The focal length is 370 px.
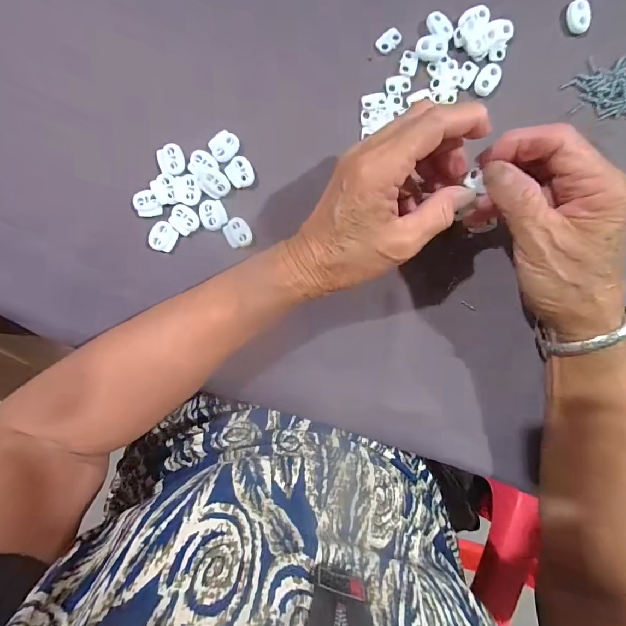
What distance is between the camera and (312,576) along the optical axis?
18.4 centimetres

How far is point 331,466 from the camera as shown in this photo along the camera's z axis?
10.17 inches

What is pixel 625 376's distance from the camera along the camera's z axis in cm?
22.6

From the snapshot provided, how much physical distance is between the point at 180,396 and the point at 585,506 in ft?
0.96

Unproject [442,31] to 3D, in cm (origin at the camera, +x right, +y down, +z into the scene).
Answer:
(9.3, -20.2, 26.2)

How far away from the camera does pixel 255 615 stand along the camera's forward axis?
15.7 centimetres

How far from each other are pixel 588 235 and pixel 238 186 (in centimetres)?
22.8

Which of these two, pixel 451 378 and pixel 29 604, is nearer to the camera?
pixel 29 604

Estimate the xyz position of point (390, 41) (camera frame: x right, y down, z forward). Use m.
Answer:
(0.057, -0.198, 0.267)

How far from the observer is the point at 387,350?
0.965 feet

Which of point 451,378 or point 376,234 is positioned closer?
point 376,234

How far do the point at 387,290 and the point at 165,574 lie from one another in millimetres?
219

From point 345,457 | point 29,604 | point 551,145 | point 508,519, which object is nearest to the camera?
point 29,604

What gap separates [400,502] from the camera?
0.26m

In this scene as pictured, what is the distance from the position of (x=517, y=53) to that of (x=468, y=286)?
0.51 m

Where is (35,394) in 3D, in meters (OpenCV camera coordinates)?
(-0.180, 0.053, 0.237)

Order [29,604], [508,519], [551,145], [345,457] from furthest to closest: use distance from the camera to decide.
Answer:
[508,519], [345,457], [551,145], [29,604]

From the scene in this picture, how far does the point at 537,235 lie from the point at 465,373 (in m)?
0.12

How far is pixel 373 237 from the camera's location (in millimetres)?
211

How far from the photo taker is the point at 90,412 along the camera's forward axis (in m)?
0.23

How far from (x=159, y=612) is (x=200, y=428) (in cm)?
16.6

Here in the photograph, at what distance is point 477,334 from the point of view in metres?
0.29

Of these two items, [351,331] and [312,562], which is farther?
[351,331]
